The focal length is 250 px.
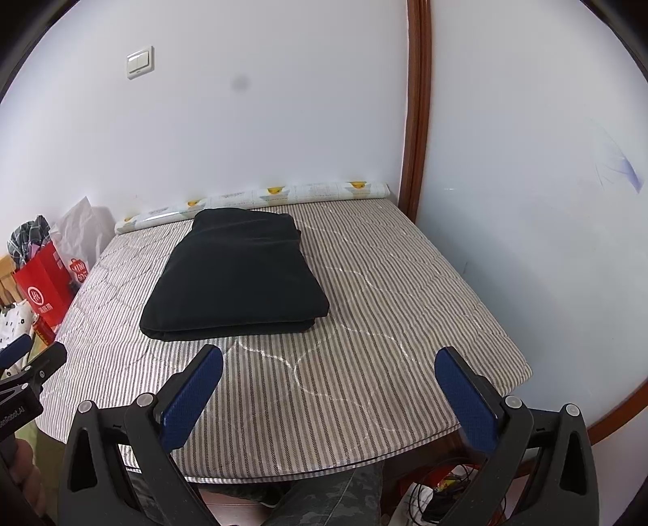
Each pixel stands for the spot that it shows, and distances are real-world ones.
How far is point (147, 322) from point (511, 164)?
2.353ft

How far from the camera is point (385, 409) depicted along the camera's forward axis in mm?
246

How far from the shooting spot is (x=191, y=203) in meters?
0.620

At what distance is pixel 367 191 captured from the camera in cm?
69.7

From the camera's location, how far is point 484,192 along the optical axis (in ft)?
1.541

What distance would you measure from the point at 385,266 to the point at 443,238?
1.038 ft

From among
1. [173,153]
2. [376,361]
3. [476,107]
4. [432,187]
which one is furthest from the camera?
[432,187]

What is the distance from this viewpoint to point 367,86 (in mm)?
528

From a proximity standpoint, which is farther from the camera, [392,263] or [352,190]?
[352,190]

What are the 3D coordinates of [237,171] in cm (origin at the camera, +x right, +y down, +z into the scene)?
(-25.1, -28.9, 61.0)

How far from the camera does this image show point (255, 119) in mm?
534

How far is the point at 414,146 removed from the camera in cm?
64.4

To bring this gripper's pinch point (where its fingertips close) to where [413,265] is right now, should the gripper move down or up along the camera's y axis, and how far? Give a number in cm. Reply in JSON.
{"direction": "up", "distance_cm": 5.7}

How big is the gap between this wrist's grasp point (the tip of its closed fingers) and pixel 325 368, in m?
0.180

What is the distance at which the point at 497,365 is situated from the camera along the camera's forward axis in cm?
27.9

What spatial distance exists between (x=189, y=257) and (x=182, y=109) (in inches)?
16.85

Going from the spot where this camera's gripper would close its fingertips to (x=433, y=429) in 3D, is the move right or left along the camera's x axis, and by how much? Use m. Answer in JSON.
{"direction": "right", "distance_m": 0.118}

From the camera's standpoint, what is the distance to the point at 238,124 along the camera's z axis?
1.740 feet

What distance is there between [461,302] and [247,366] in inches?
13.98

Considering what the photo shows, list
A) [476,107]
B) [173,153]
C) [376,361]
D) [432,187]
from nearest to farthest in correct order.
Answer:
[376,361]
[476,107]
[173,153]
[432,187]

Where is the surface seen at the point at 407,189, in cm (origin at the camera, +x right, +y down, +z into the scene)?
(25.4, -27.8, 73.4)

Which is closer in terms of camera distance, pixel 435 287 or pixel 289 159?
pixel 435 287

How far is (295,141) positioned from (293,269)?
0.408 meters

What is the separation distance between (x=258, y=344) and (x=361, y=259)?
25.7 centimetres

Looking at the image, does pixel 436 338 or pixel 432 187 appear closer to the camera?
pixel 436 338

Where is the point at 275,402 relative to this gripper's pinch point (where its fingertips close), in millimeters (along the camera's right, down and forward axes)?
(-61, 107, 122)

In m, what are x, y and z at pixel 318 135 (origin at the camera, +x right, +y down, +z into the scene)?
(-0.027, -0.385, 0.600)
